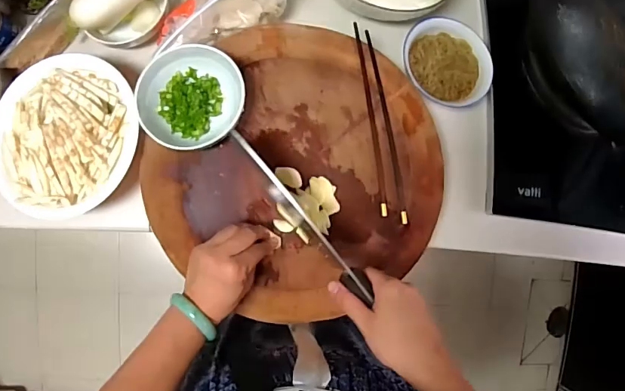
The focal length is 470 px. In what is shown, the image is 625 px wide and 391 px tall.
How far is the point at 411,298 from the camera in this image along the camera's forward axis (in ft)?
1.421

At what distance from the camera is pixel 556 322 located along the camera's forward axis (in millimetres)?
1529

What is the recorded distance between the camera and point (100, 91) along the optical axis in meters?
0.528

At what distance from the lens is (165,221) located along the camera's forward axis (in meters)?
0.541

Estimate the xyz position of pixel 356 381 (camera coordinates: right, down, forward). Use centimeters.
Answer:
(4.5, 17.6, 42.0)

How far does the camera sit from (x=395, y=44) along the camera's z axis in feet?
1.924

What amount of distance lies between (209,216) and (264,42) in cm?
22.9

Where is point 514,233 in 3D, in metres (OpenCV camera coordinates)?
(0.303, 0.046, 0.649)

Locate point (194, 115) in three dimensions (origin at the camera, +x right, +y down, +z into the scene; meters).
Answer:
(-0.136, -0.097, 0.531)

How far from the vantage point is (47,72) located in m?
0.520

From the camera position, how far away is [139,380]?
15.75 inches

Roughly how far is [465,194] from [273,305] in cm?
31.5

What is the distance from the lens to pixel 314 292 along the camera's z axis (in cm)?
55.7

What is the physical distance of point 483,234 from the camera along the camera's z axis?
648mm

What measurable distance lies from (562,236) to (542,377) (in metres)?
1.151
